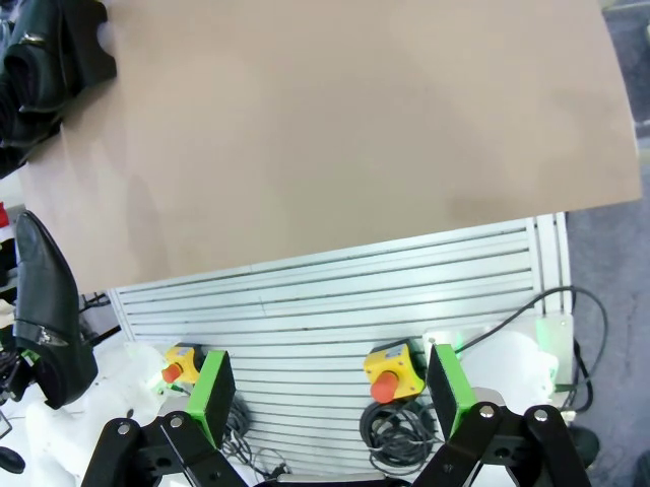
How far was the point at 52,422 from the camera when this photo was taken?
1.915ft

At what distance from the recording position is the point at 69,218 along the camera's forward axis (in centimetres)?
65.6

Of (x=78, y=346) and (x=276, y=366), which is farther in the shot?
(x=276, y=366)

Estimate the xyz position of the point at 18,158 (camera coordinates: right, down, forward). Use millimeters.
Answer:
(-672, -203, 589)

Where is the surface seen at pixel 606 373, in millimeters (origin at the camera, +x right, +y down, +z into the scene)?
(1093, 477, 1065)

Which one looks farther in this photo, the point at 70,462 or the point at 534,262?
the point at 70,462

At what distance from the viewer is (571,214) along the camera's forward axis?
3.281 ft

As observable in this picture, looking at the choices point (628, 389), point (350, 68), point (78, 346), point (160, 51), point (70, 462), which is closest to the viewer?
point (350, 68)

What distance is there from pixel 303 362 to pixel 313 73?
0.524 metres

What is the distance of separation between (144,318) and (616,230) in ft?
4.784

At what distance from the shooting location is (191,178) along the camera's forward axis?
490mm

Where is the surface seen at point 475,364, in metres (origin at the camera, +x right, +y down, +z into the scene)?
(0.227, 0.171, 0.502)

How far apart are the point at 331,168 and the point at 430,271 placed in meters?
0.237

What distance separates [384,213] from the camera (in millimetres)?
402

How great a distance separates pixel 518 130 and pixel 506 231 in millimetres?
197

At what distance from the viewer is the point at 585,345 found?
1.055m

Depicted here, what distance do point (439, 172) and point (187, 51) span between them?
37.0cm

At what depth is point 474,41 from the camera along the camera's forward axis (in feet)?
1.006

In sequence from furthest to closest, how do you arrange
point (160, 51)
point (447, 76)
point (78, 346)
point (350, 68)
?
point (160, 51) → point (78, 346) → point (350, 68) → point (447, 76)

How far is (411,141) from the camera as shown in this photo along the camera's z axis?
366 mm

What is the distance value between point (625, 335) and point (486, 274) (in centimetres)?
104.1

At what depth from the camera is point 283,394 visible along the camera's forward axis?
0.748m

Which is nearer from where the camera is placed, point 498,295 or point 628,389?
point 498,295
